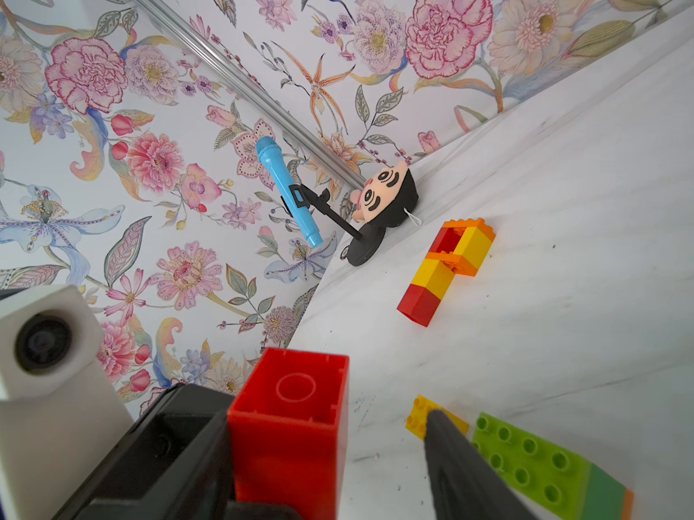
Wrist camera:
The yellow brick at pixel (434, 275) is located 32 cm from the end effector's fingertips.
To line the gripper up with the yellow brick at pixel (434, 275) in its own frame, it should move 13 cm right and 10 cm down.
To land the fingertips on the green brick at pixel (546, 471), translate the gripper 12 cm right, 9 cm down and 4 cm forward.
